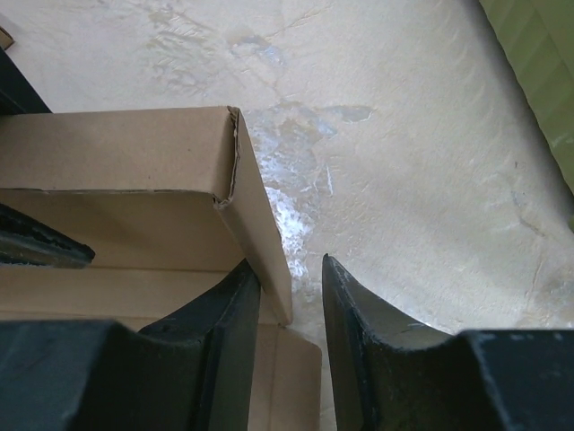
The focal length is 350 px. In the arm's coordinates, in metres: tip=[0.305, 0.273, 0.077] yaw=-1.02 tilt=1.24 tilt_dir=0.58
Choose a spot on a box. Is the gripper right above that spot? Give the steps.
Box: pixel (158, 189)
Going straight down, the gripper lands at: (303, 289)
Offset right in the image ≈ -0.023 m
Offset up in the image ≈ 0.000 m
Image right, in the arm's axes = (cos(yaw), sin(yaw)) = (cos(-1.02), sin(-1.02)) = (0.523, -0.852)
Image up, in the arm's axes = (-sin(yaw), cos(yaw)) = (0.852, 0.523)
Move = offset right × image right + offset up × image up = -0.023 × (0.523, -0.852) + 0.000 × (0.852, 0.523) = (-0.012, 0.020) m
New position = tip + move = (0.305, 0.273) + (-0.012, 0.020) = (0.293, 0.293) m
Distance to move = √((-0.012)² + 0.020²) = 0.023 m
Lined up (within 0.02 m)? 0.023 ≥ 0.02, so no
